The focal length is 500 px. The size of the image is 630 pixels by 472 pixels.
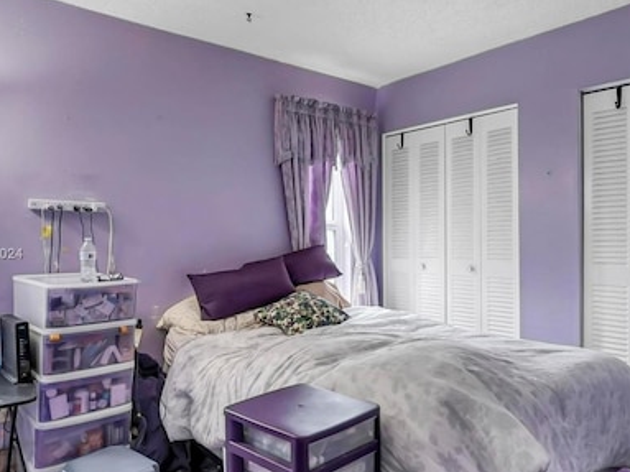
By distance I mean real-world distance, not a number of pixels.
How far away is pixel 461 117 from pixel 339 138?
3.10ft

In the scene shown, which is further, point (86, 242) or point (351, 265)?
point (351, 265)

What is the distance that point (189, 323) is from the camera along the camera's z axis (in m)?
2.93

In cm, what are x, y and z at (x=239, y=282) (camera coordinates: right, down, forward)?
(-46, 29, 311)

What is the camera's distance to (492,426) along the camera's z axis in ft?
5.21

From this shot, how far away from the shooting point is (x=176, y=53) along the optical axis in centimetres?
328

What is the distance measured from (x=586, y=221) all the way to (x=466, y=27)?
1.42 m

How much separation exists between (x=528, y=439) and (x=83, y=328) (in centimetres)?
188

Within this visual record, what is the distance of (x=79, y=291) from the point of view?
2332 millimetres

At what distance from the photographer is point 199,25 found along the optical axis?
3166 mm

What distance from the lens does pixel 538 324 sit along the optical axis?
320 centimetres

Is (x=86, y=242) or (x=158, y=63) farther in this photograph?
(x=158, y=63)

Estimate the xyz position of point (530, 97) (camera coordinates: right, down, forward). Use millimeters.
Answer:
(1425, -907, 3282)

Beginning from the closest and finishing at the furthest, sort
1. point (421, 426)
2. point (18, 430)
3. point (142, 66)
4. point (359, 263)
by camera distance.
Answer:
1. point (421, 426)
2. point (18, 430)
3. point (142, 66)
4. point (359, 263)

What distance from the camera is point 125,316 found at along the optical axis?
2.44m

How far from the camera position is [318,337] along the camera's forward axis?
2.52 metres

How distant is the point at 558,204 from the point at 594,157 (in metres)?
0.35

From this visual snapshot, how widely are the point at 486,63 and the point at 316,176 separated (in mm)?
1473

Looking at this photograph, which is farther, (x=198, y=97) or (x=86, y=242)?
(x=198, y=97)

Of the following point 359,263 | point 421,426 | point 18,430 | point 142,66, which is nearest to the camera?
point 421,426

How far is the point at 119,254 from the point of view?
9.88 ft

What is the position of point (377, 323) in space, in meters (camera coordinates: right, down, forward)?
(0.38, 0.53, 2.98)

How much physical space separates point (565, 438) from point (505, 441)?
1.28ft
